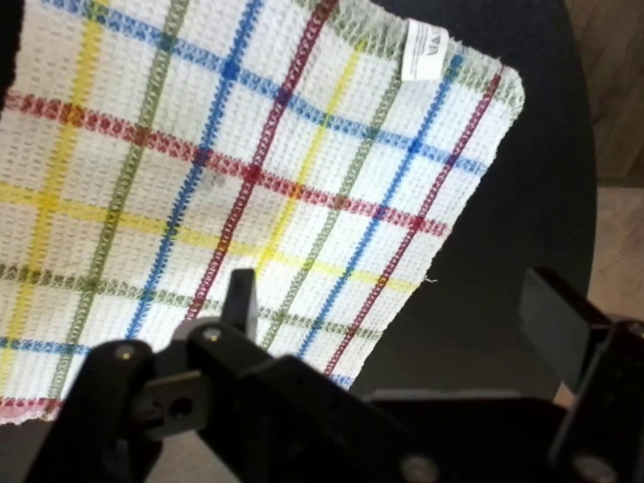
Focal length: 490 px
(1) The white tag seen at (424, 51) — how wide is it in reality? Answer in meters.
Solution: 0.023 meters
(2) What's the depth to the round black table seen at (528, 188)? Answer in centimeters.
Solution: 32.6 centimeters
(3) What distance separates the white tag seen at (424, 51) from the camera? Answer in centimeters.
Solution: 25.2 centimeters
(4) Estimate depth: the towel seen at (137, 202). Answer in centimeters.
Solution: 24.2 centimeters
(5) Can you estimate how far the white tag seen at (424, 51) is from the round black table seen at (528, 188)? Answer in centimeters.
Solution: 13.1 centimeters
